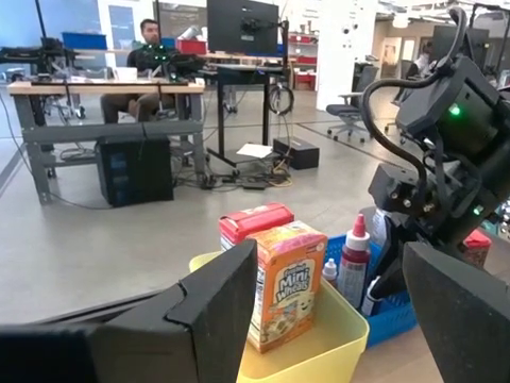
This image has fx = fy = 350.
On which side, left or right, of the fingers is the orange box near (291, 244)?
left
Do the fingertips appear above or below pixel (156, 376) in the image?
above
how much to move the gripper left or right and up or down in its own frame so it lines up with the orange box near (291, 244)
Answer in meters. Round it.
left 0.02, then down 0.10
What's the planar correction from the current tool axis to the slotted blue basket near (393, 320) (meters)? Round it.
right 0.09, then down 0.19
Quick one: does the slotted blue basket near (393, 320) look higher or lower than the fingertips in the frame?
lower
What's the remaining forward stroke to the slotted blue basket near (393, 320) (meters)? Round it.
0.20
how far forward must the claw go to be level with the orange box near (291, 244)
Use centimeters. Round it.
19
